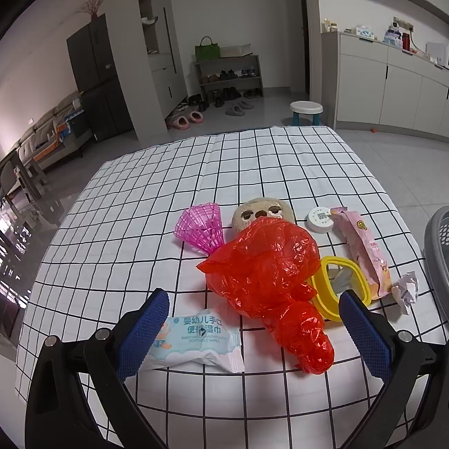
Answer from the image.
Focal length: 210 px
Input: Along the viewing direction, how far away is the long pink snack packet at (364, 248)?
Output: 8.7 inches
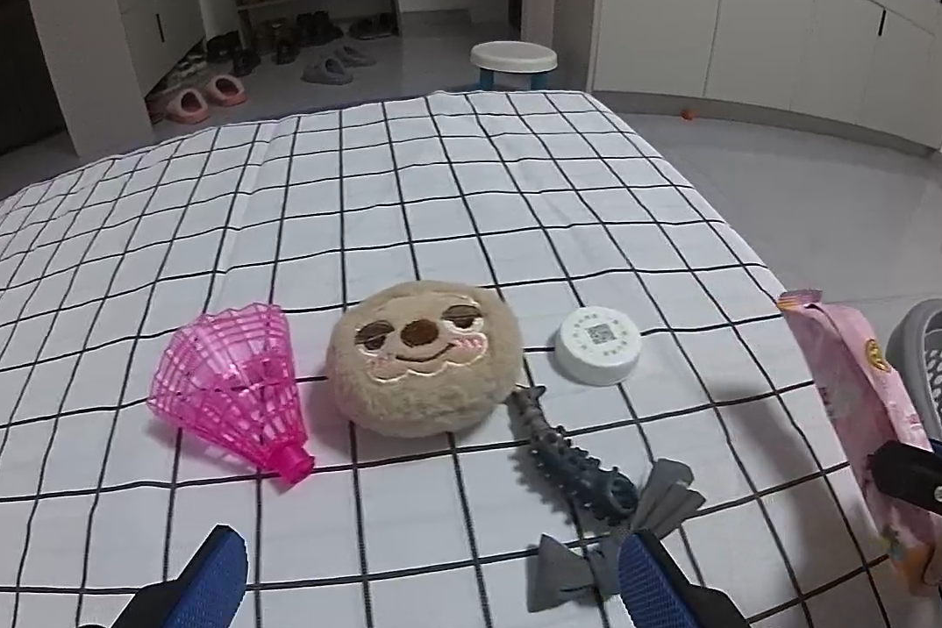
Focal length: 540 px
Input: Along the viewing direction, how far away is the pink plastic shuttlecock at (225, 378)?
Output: 7.6 inches
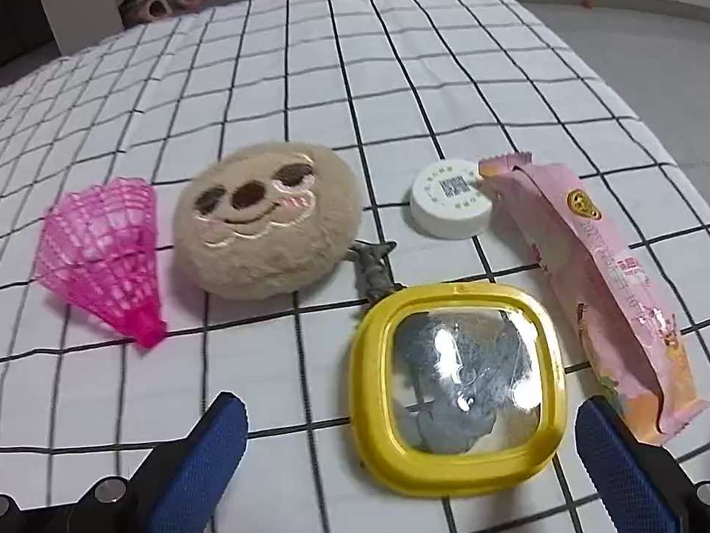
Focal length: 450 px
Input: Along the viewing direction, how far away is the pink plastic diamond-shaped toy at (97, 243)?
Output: 5.9 inches
